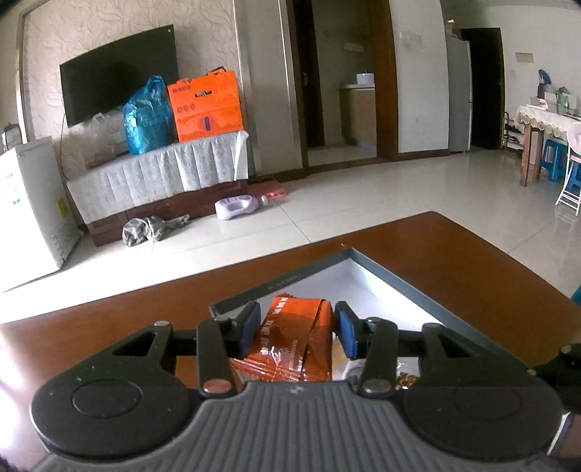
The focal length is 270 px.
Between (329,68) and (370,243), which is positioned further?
(329,68)

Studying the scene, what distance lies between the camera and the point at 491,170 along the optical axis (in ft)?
6.529

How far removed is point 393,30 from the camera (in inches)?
64.17

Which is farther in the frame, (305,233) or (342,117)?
(342,117)

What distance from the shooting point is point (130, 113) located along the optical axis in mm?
1229

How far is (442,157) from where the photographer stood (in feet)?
7.658

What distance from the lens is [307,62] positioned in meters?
2.543

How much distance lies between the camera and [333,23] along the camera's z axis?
2335 millimetres

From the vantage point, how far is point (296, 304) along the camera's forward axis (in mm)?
140

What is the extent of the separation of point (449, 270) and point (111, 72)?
78.86 inches

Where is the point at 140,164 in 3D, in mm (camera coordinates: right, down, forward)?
(-864, -439, 1322)

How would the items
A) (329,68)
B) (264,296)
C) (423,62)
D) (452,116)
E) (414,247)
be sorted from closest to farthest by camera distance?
1. (264,296)
2. (414,247)
3. (423,62)
4. (452,116)
5. (329,68)

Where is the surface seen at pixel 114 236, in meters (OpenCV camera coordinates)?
(-1.134, -0.027, 1.457)

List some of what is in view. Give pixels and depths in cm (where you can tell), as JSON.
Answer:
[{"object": "orange snack pack", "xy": [296, 338]}, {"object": "box", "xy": [399, 287], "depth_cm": 24.1}]

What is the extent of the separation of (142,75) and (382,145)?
2.094 m

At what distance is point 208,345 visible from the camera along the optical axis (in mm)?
81

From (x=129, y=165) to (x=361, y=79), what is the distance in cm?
238.7

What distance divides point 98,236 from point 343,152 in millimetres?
2358
